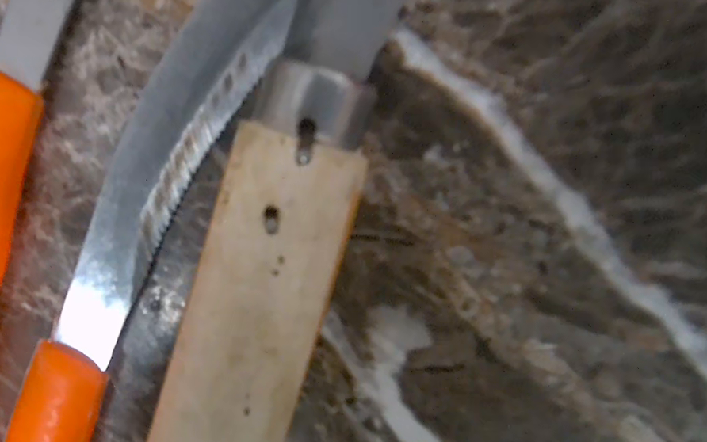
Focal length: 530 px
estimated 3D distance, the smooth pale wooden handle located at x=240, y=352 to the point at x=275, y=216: 0.7 inches
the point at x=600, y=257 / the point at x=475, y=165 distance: 0.9 inches
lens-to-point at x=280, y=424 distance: 3.1 inches
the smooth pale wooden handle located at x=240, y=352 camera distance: 2.9 inches
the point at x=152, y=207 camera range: 3.6 inches
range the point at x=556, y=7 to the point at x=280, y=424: 2.8 inches
